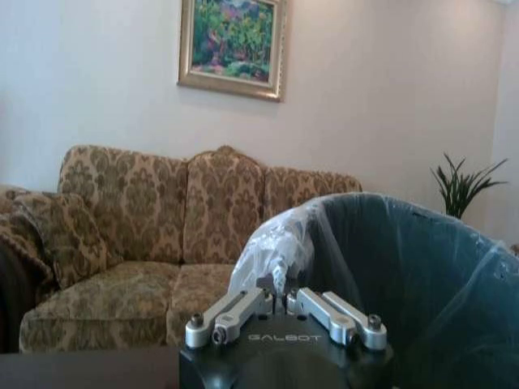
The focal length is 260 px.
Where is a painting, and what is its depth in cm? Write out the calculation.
Pixel: (231, 38)
Edges: (180, 45), (283, 50)
Size in pixels = sqrt((283 - 180)**2 + (50 - 45)**2) = 103 px
Actual size ~ 80.0 cm
Depth = focal length * actual size / size in pixels = 260 * 80.0 / 103 = 201.9 cm
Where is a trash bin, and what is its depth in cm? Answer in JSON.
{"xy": [404, 262], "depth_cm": 27.1}
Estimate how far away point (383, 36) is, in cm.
232.6
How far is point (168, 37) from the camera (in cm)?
197.8
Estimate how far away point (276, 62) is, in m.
2.130
